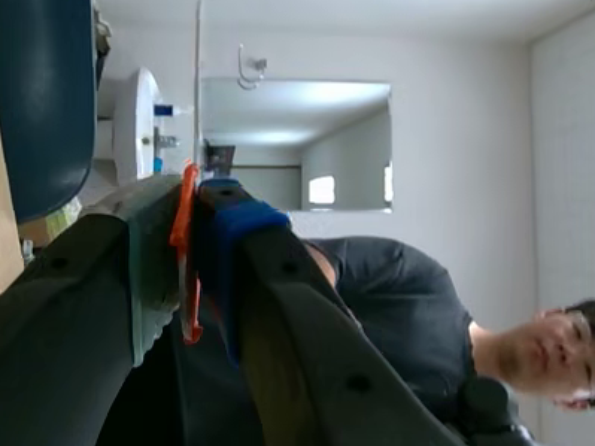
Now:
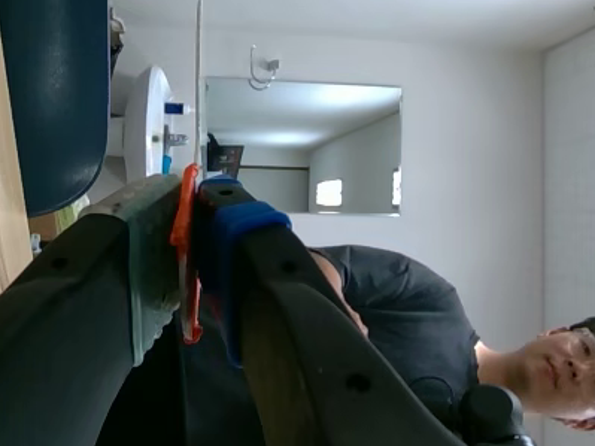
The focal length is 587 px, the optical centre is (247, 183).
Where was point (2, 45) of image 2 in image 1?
out of view
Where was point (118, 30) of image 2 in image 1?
[105, 33]
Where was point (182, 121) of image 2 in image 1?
[173, 123]
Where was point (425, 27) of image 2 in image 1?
[412, 22]
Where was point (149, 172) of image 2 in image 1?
[141, 175]
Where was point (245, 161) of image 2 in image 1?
[236, 161]
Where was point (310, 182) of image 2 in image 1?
[303, 180]
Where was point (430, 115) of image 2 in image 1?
[419, 110]
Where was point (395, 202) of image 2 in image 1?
[388, 197]
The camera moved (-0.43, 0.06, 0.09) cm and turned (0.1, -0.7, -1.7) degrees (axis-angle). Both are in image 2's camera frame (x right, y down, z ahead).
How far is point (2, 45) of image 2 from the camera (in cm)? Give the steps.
Same point in image 1: out of view, so can't triangulate
Depth: about 50.1 cm
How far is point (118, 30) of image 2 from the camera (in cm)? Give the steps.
Same point in image 1: (105, 33)
Lens distortion: small
With the camera's turn undone = (105, 33) rotated by (-0.1, 0.7, 1.7) degrees = (117, 30)
Disparity in x = 117 - 118 = -1 px, too small to triangulate
Depth: about 233.3 cm
